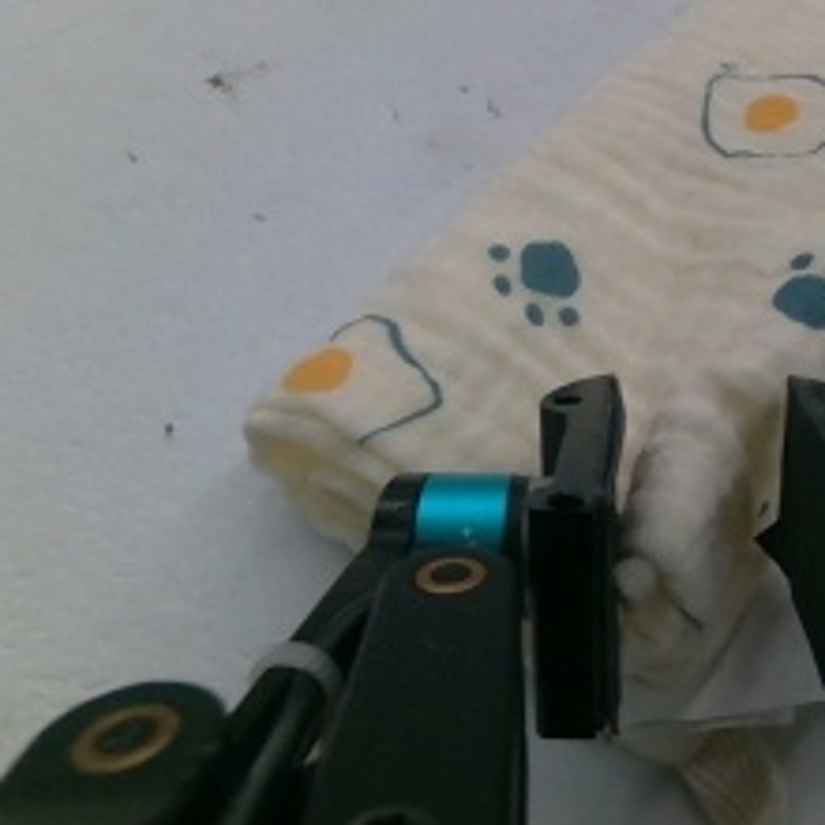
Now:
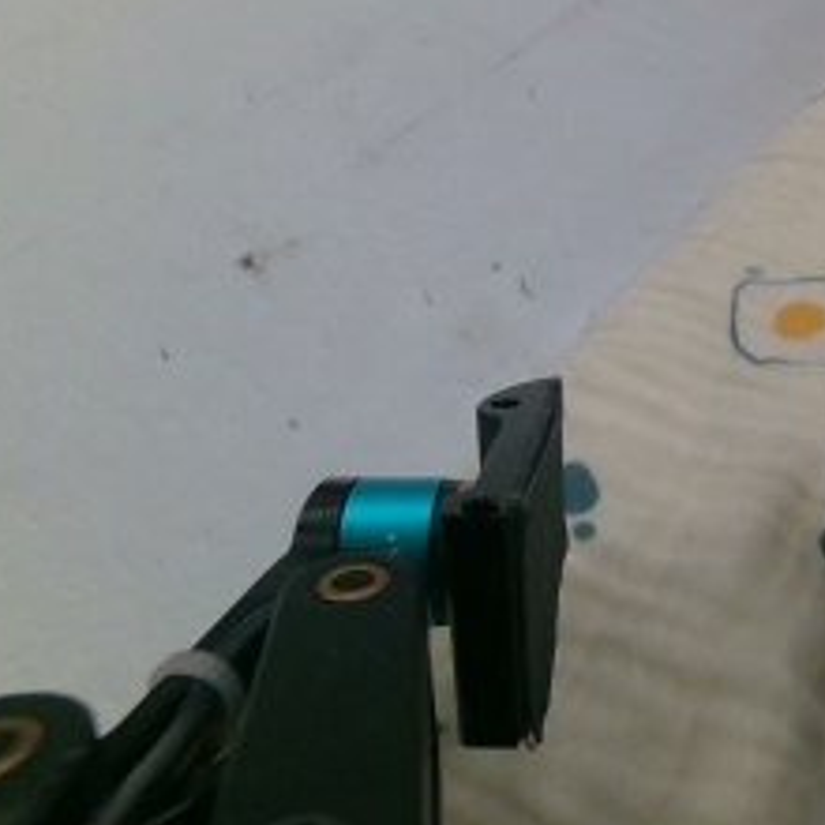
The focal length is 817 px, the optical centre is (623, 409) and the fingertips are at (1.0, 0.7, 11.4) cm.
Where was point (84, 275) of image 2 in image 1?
[53, 90]
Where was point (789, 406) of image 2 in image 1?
[753, 200]
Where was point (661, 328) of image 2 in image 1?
[635, 114]
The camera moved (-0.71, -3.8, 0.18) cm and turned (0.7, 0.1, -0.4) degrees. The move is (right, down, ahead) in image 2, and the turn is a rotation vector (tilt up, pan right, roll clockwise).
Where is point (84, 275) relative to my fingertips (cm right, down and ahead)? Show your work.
Match in image 1: (53, 90)
Lens distortion: small
With the camera's turn undone = (53, 90) rotated by (-0.7, -0.1, 0.4) degrees = (56, 97)
Parallax in y = 97 - 275 = -178 px
Pixels from centre = 97 - 409 = -312 px
Depth = (focal length × move down - pixels from centre × move ahead) / parallax = (817 × (-3.8) - (-312) × 0.18) / (-178) = (-3104.6 - (-56.16)) / (-178) = -3048.44 / (-178) = 17.1 cm
Right of the camera = (x - centre x) × depth / focal length = (84 - 623) × 17.1 / 817 = -11.3 cm
Down from the camera = (y - centre y) × depth / focal length = (275 - 409) × 17.1 / 817 = -2.8 cm
From the fingertips = (right, down, depth) - fingertips = (-11.3, -2.8, 17.1) - (1.0, 0.7, 11.4) = (-12.3, -3.5, 5.7) cm
Is that point where the fingertips would close? no
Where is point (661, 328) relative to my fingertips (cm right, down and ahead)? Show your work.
Match in image 1: (635, 114)
Lens distortion: small
With the camera's turn undone = (635, 114) rotated by (-0.7, -0.1, 0.4) degrees = (636, 125)
Parallax in y = 125 - 328 = -203 px
Pixels from centre = 125 - 409 = -284 px
Depth = (focal length × move down - pixels from centre × move ahead) / parallax = (817 × (-3.8) - (-284) × 0.18) / (-203) = (-3104.6 - (-51.12)) / (-203) = -3053.48 / (-203) = 15.0 cm
Right of the camera = (x - centre x) × depth / focal length = (661 - 623) × 15.0 / 817 = 0.7 cm
Down from the camera = (y - centre y) × depth / focal length = (328 - 409) × 15.0 / 817 = -1.5 cm
From the fingertips = (right, down, depth) - fingertips = (0.7, -1.5, 15.0) - (1.0, 0.7, 11.4) = (-0.3, -2.2, 3.6) cm
Is that point where the fingertips would close? no
